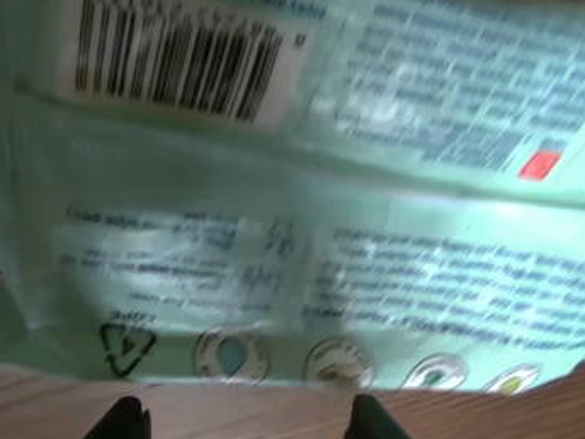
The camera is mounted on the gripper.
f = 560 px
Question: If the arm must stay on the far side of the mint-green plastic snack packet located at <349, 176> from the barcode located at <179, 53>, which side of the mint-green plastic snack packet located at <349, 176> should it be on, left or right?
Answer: right

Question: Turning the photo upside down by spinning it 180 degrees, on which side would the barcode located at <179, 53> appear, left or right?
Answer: right

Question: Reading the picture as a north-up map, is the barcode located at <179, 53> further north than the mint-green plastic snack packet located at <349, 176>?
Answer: yes

